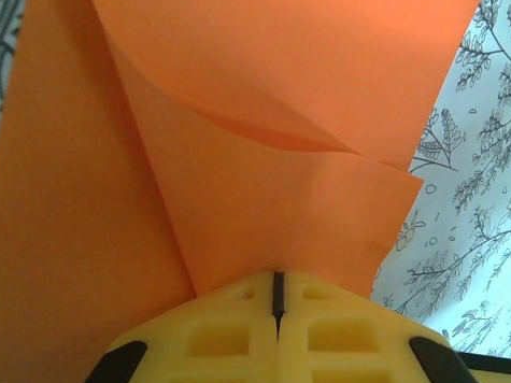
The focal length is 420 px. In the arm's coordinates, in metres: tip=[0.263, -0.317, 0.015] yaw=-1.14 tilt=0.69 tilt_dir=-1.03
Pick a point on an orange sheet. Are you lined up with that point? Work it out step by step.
Orange sheet: pixel (279, 22)
Where the gripper would land if lowered vertically: (272, 287)
Gap right in the picture ≈ 0.001 m
Gap up in the picture ≈ 0.058 m
Picture right, in the arm's axes = (cos(yaw), sin(yaw)) = (cos(-1.14), sin(-1.14)) = (0.418, -0.909)
Picture up, in the arm's axes = (-sin(yaw), cos(yaw)) = (0.909, 0.418)
Move = gap right * picture right + gap up * picture up = 0.001 * (0.418, -0.909) + 0.058 * (0.909, 0.418) = (0.053, 0.023) m
Goal = tip + move = (0.263, -0.317) + (0.053, 0.023) = (0.316, -0.294) m
Length of the move = sqrt(0.053^2 + 0.023^2) = 0.058 m
Lined up (within 0.02 m)? 0.058 >= 0.02, so no
